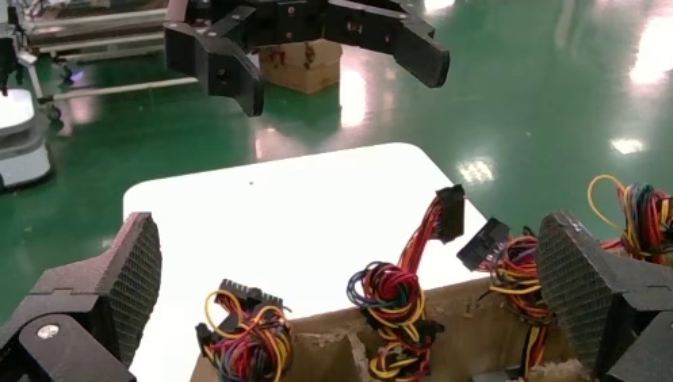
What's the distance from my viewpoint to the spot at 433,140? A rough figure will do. 238 cm.
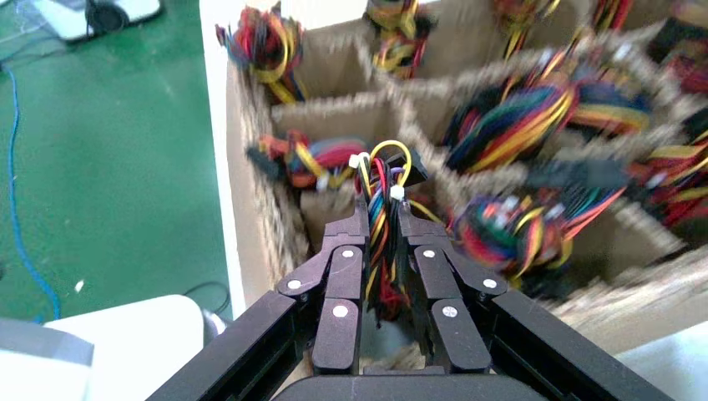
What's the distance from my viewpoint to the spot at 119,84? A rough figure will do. 159 cm.
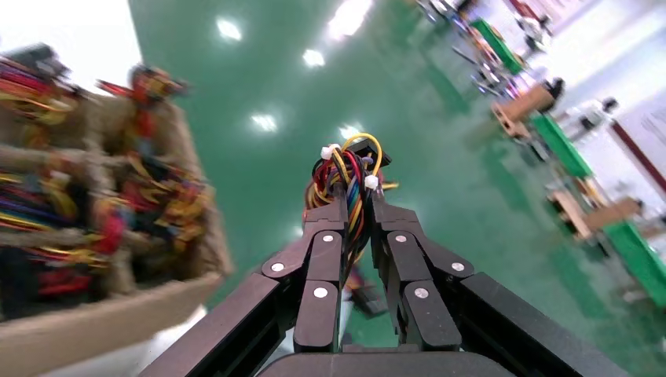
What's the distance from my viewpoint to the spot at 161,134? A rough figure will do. 45 cm.
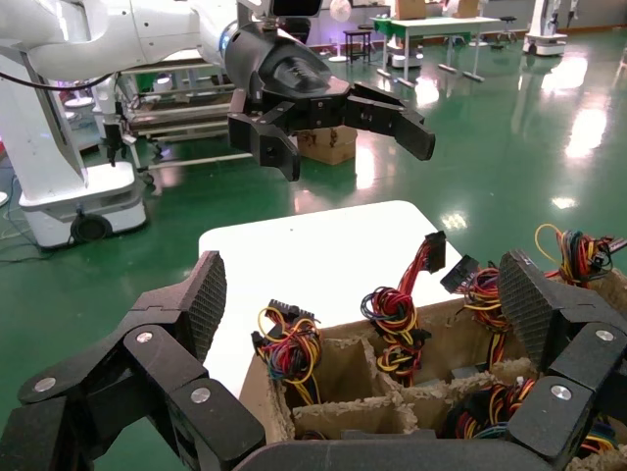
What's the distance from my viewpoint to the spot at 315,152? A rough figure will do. 287 cm.
